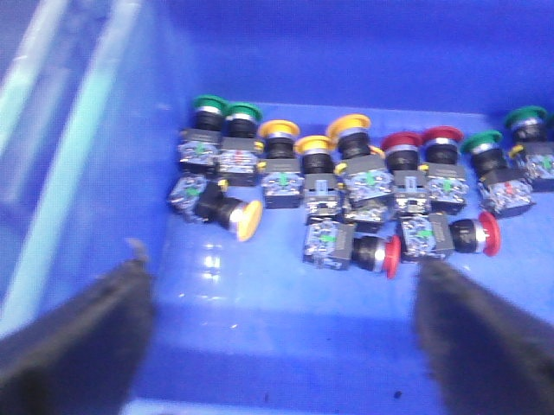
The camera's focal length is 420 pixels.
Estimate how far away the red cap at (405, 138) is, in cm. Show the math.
Physical size: about 3.5 cm
Opposite edges: (381, 142), (420, 137)
Size in the image = sqrt((420 - 381)^2 + (142 - 137)^2) = 39 px
Depth = focal length * physical size / size in the image = 420 * 3.5 / 39 = 37.7 cm
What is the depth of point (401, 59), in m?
0.386
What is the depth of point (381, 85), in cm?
41.6
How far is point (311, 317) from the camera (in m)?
0.350
